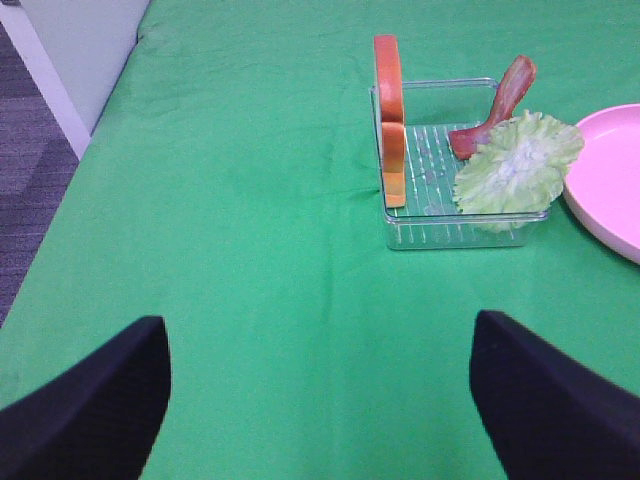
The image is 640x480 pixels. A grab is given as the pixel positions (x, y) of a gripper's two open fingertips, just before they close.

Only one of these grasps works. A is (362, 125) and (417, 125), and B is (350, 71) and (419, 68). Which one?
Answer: A

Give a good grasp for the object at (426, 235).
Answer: [[351, 111], [426, 110]]

